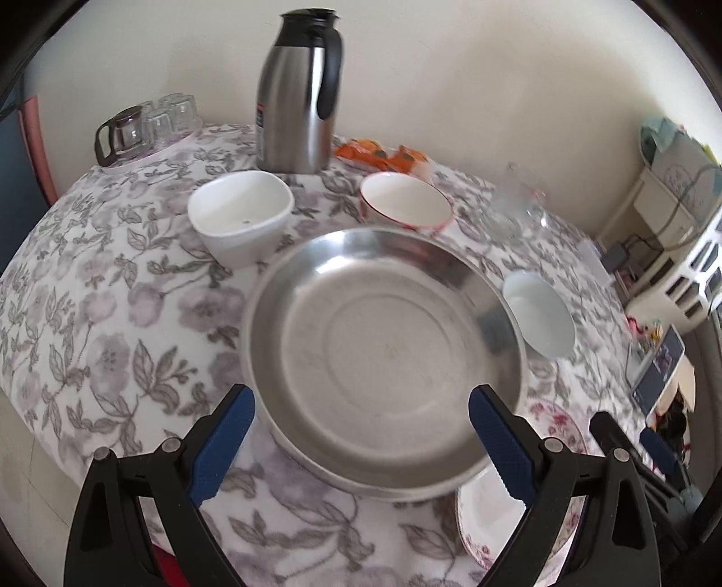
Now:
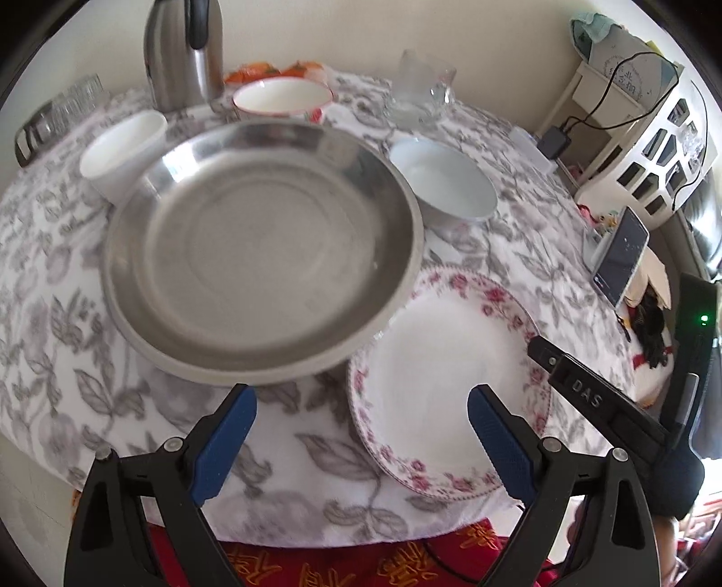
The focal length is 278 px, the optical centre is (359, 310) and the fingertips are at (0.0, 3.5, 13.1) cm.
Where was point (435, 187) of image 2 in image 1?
[528, 319]
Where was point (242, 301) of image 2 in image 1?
[380, 418]
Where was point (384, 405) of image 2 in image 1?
[472, 503]
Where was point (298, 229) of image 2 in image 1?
[428, 355]
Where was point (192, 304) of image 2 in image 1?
[332, 413]
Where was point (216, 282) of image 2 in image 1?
[356, 396]
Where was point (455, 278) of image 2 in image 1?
[535, 406]
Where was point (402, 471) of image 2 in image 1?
[477, 553]
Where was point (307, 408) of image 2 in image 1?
[413, 504]
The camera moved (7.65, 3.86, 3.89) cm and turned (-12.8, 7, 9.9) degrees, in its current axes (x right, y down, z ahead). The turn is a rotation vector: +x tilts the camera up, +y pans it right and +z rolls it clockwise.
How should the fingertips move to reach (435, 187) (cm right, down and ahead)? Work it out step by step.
Same point in image 1: (528, 319)
Lens distortion: too large to triangulate
Depth by eye ≈ 26.0 cm
Right of the camera ≈ 7.8 cm
Down from the camera ≈ -12.8 cm
Offset = (right, down, depth) - fingertips = (7.8, -12.8, 26.0) - (0.0, 3.5, 13.1) = (7.8, -16.3, 12.9) cm
Between the fingers? no
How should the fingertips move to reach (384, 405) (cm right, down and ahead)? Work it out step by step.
Same point in image 1: (472, 503)
Lens distortion: too large to triangulate
Depth by eye ≈ 18.7 cm
Right of the camera ≈ 1.7 cm
Down from the camera ≈ 6.7 cm
Offset = (right, down, depth) - fingertips = (1.7, 6.7, 18.7) - (0.0, 3.5, 13.1) = (1.7, 3.2, 5.6) cm
Between the fingers? no
